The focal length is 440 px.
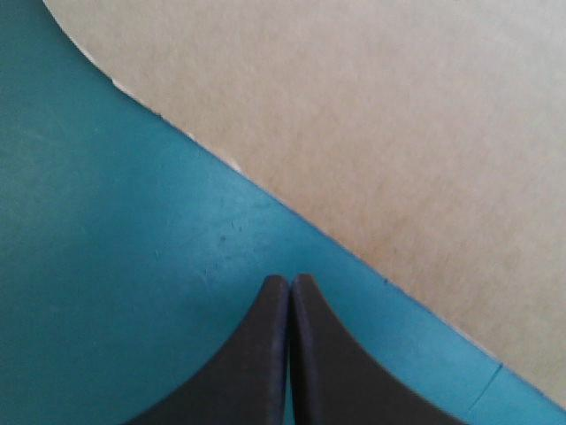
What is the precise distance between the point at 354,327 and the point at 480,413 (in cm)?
5.6

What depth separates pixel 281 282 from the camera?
0.113m

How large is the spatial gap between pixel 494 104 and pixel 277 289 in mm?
116

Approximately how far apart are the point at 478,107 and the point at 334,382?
0.437ft

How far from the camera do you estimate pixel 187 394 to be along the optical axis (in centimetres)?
6.7

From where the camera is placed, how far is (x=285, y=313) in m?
0.097

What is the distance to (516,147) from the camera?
16.7cm

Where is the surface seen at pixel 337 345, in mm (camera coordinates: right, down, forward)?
(10, 29, 83)

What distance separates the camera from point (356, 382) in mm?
71

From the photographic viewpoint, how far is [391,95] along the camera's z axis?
6.63 inches

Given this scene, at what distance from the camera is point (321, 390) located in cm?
6.8

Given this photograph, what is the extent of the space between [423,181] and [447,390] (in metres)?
0.077

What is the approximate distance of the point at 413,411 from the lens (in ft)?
0.204

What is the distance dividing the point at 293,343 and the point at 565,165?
130mm

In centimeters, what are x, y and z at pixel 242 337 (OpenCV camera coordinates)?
(-0.8, 2.9, 8.6)

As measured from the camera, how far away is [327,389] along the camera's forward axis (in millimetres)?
68

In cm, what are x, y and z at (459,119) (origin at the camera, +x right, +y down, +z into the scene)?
(6.7, -2.7, 16.7)
